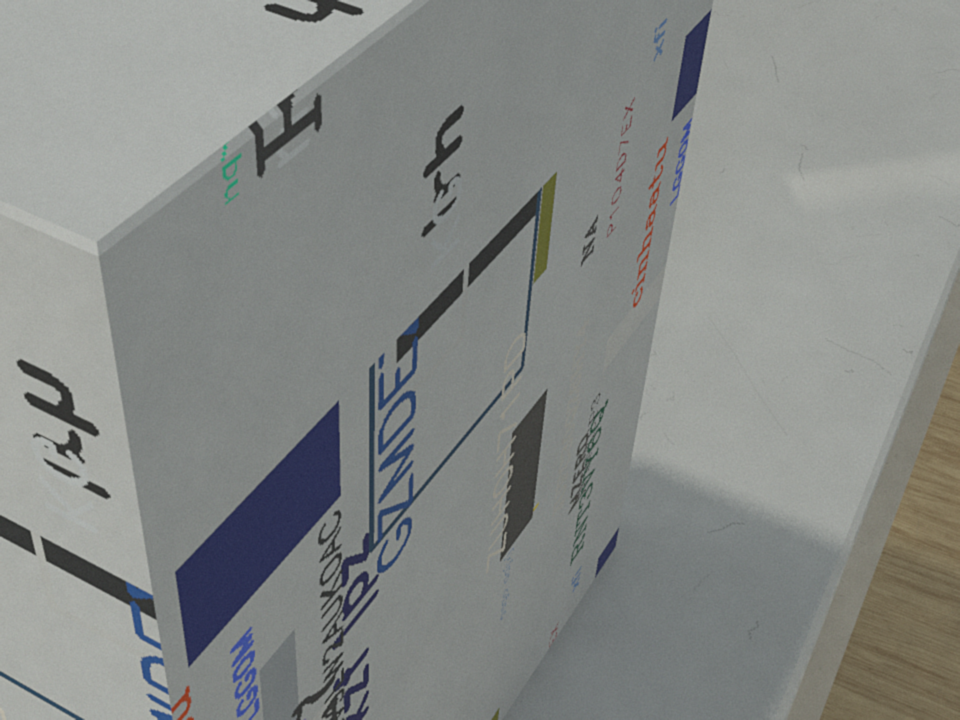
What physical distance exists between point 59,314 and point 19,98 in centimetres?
2.5

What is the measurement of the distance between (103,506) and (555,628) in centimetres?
20.7

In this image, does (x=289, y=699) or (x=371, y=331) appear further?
(x=289, y=699)

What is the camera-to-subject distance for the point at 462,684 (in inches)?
11.44

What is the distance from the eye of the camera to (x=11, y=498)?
0.539 feet

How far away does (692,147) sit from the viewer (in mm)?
518

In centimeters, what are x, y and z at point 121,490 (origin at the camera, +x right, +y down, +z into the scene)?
(-3.8, 1.4, 15.1)

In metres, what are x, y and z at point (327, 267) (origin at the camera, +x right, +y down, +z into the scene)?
(-0.018, -0.011, 0.169)

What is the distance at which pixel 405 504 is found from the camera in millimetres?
222

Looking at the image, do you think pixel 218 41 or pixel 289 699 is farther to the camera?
pixel 289 699

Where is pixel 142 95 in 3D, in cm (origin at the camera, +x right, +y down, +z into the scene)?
(-3.5, -2.7, 14.7)

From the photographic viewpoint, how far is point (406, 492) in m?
0.221

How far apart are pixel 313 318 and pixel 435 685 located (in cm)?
12.4

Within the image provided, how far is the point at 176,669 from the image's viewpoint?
17.3cm

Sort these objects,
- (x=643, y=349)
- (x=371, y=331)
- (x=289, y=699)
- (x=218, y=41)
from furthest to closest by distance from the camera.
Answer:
1. (x=643, y=349)
2. (x=289, y=699)
3. (x=371, y=331)
4. (x=218, y=41)

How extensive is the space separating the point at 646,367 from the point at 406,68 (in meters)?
0.173

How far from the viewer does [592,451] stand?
12.38 inches

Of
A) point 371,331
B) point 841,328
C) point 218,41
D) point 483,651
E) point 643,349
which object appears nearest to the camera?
point 218,41

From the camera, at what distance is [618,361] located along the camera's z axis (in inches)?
12.02

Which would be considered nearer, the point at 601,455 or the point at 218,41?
the point at 218,41

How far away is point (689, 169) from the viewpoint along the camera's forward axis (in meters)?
0.507

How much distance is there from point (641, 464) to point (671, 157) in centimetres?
13.4

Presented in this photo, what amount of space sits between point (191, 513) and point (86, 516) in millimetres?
11
